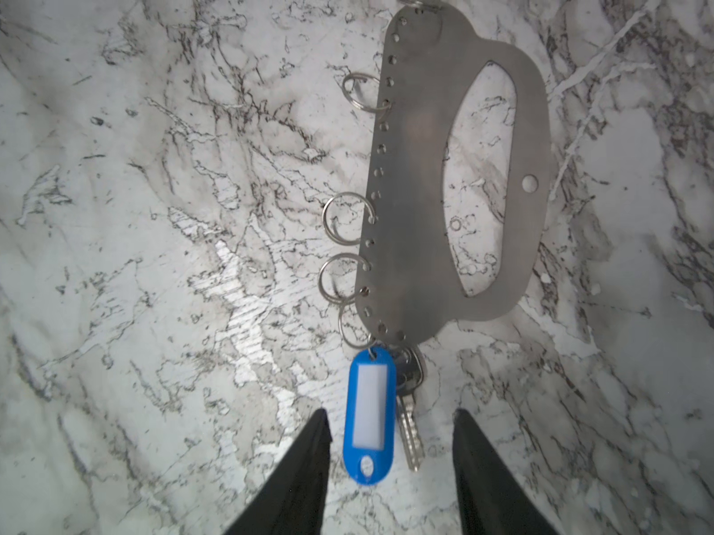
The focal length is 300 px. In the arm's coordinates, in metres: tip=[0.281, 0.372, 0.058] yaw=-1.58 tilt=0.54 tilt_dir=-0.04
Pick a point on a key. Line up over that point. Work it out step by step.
Key: at (409, 417)
Spot straight below the gripper: (388, 389)
Offset right in the picture ~ 0.010 m
Offset up in the picture ~ -0.015 m
Picture right, in the arm's axes = (cos(yaw), sin(yaw)) = (cos(-1.58), sin(-1.58)) = (-0.009, -1.000)
Picture up, in the arm's axes = (-sin(yaw), cos(yaw)) = (1.000, -0.009)
Move = offset right * picture right + offset up * picture up = 0.010 * (-0.009, -1.000) + (-0.015) * (1.000, -0.009) = (-0.015, -0.010) m
Target = tip + move = (0.281, 0.372) + (-0.015, -0.010) = (0.266, 0.362) m
Distance to move = sqrt((-0.015)**2 + (-0.010)**2) = 0.018 m
Lined up before the move (within 0.02 m)? 0.018 < 0.02, so yes
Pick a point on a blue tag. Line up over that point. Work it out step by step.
Blue tag: at (370, 417)
Spot straight below the gripper: (388, 389)
Offset right in the picture ~ -0.008 m
Offset up in the picture ~ -0.010 m
Picture right, in the arm's axes = (cos(yaw), sin(yaw)) = (cos(-1.58), sin(-1.58)) = (-0.009, -1.000)
Picture up, in the arm's axes = (-sin(yaw), cos(yaw)) = (1.000, -0.009)
Move = offset right * picture right + offset up * picture up = -0.008 * (-0.009, -1.000) + (-0.010) * (1.000, -0.009) = (-0.010, 0.008) m
Target = tip + move = (0.281, 0.372) + (-0.010, 0.008) = (0.271, 0.380) m
Distance to move = sqrt((-0.010)**2 + 0.008**2) = 0.013 m
Lined up before the move (within 0.02 m)? 0.013 < 0.02, so yes
